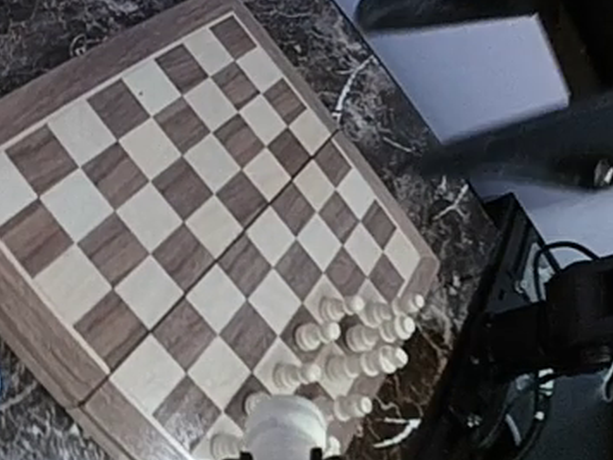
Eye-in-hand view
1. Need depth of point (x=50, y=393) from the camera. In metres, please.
0.271
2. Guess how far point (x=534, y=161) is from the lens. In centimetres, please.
13.9
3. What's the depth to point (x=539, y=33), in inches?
21.7
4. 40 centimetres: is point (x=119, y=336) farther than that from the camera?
Nope.
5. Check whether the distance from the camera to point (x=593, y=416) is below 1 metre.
Yep.
